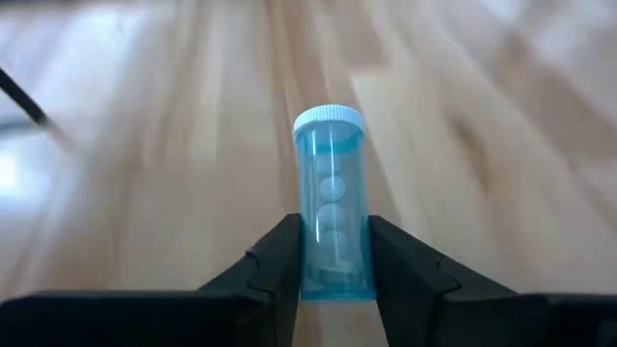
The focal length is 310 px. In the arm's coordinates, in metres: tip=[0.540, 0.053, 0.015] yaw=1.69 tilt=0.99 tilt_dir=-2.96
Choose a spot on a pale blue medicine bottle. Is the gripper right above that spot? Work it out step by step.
Pale blue medicine bottle: pixel (332, 193)
Where the gripper would land: (339, 230)
Offset right in the image ≈ -0.002 m
Offset up in the image ≈ 0.004 m
Image right, in the arm's axes = (cos(yaw), sin(yaw)) = (cos(1.69), sin(1.69)) = (-0.119, 0.993)
Image up, in the arm's axes = (-sin(yaw), cos(yaw)) = (-0.993, -0.119)
Move = offset right · image right + offset up · image up = -0.002 · (-0.119, 0.993) + 0.004 · (-0.993, -0.119) = (-0.004, -0.002) m
Target = tip + move = (0.540, 0.053) + (-0.004, -0.002) = (0.536, 0.051) m
Distance to move = √((-0.004)² + (-0.002)²) = 0.004 m
Lined up (within 0.02 m)? 0.004 < 0.02, so yes
